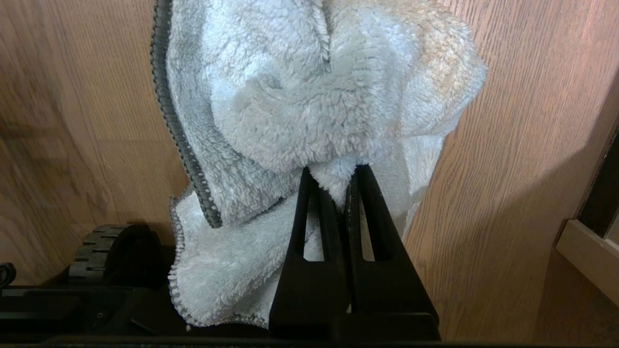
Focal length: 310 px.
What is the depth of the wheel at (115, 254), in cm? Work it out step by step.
Physical size: about 13.3 cm
Edges: (75, 253), (162, 257)
Size in the image = sqrt((162 - 75)^2 + (257 - 253)^2) = 87 px
Distance = focal length * physical size / size in the image = 310 * 13.3 / 87 = 47.4 cm
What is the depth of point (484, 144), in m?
0.441
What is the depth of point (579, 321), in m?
0.588
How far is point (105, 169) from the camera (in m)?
0.487
